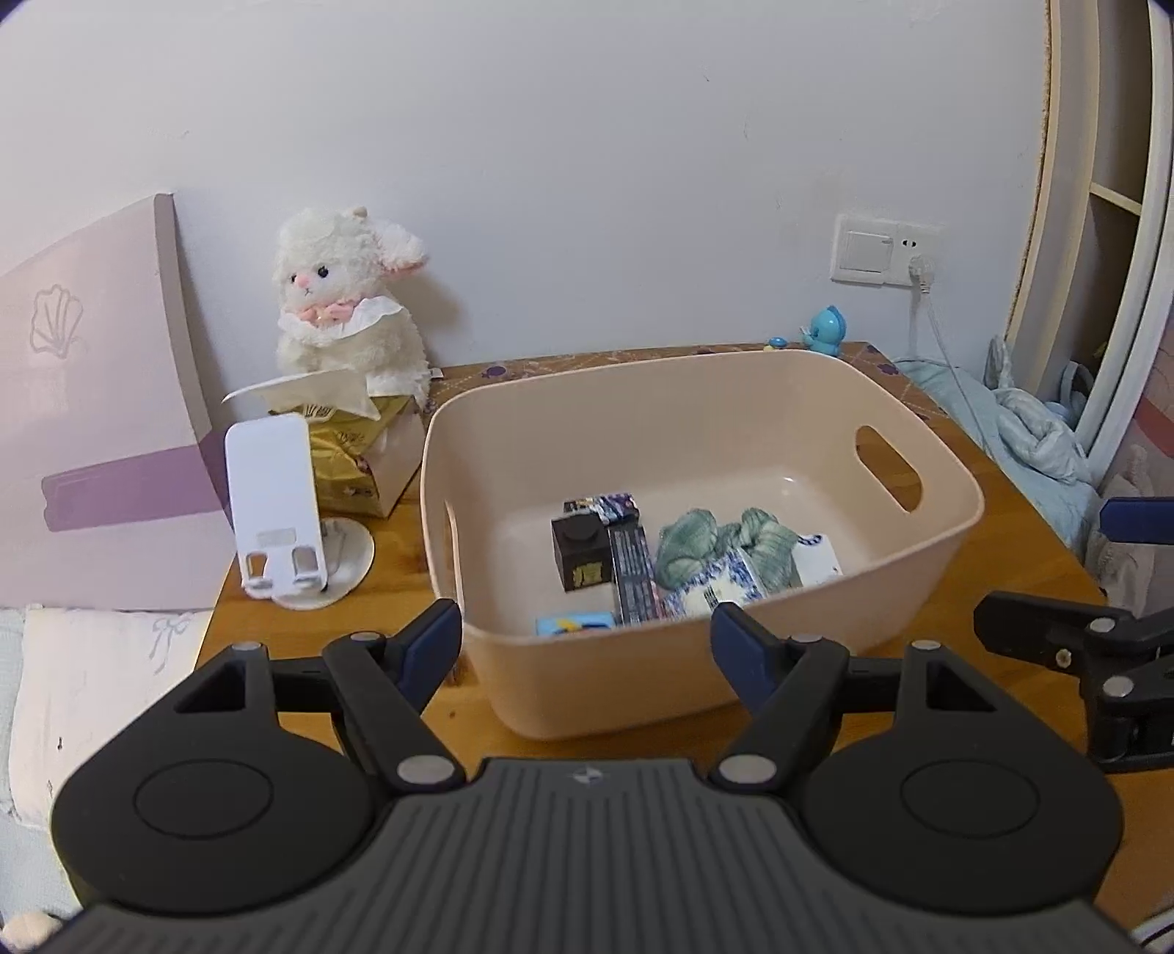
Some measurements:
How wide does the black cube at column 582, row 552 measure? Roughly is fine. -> About 4 cm.
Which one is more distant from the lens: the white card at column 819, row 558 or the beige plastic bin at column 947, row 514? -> The white card.
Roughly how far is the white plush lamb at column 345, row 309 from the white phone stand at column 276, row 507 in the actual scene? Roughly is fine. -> About 22 cm.
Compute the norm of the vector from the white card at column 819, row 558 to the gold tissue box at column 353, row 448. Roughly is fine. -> About 34 cm.
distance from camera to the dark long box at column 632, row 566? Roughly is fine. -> About 35 cm.
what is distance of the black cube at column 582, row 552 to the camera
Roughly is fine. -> About 34 cm.
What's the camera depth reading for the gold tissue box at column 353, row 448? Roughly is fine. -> About 39 cm.
